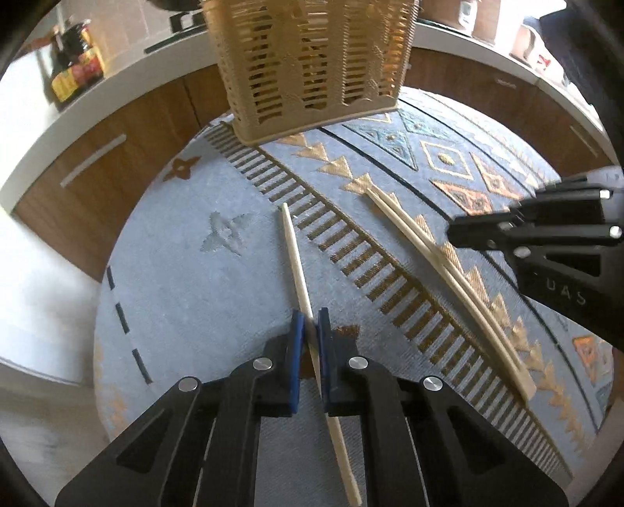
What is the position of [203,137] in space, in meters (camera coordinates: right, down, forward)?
(-0.115, -0.129, 0.214)

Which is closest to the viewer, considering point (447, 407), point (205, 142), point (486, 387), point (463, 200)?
point (447, 407)

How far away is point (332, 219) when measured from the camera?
0.159 metres

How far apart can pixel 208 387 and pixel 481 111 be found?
0.811 m

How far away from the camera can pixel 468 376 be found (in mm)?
108

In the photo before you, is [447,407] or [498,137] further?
[498,137]

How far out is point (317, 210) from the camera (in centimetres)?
16.3

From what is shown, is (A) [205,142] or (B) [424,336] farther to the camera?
(A) [205,142]

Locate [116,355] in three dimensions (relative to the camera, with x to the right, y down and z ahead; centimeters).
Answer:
(-14.0, 6.9, 11.8)

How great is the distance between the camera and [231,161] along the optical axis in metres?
0.191

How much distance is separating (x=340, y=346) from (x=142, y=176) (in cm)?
38.2

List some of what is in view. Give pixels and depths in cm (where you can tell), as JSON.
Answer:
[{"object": "white countertop", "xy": [46, 116]}, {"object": "single chopstick", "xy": [293, 249], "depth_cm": 14.8}, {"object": "patterned blue cloth", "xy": [187, 273], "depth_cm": 14.5}, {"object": "slatted utensil basket", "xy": [307, 66], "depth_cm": 14.9}]

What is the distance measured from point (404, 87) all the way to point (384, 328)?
32.7cm

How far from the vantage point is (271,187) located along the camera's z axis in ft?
0.571

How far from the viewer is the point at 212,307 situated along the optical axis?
0.135 metres

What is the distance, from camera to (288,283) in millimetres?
140

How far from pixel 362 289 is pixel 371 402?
81 mm

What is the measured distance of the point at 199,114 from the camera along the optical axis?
0.886ft
